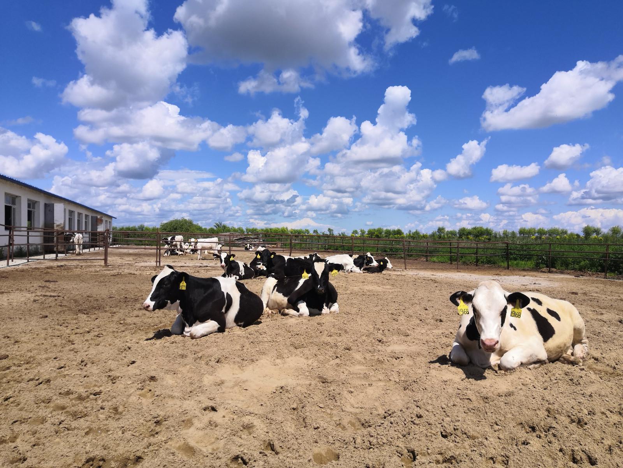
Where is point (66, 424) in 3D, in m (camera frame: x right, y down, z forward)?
(-1.98, 1.54, 3.12)

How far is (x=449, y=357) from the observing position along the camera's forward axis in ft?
14.5

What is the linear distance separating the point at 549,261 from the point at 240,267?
13.7 metres

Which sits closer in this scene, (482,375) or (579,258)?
(482,375)

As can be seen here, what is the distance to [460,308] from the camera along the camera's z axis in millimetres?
4004

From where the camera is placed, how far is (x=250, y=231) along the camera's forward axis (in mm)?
41094

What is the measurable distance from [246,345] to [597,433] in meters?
3.72

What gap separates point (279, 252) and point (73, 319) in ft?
49.6

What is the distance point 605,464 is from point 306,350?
121 inches

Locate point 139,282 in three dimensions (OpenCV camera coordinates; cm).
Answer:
(-494, 139, 1110)

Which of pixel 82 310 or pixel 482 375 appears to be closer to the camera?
pixel 482 375

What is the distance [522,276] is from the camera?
15.6m

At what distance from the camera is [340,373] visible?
4098mm

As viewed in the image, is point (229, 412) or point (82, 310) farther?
point (82, 310)

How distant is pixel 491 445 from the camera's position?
272cm

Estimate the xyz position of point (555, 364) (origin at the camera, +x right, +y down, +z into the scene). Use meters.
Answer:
(2.63, 1.40, 4.17)

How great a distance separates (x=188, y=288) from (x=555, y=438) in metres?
4.80

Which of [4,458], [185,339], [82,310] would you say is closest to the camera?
[4,458]

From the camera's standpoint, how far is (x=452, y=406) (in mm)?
3189

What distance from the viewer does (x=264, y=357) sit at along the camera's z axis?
4594 mm

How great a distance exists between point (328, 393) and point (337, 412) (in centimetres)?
34

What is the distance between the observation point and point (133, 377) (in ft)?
13.2

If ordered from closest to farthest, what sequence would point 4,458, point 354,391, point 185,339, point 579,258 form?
point 4,458 → point 354,391 → point 185,339 → point 579,258
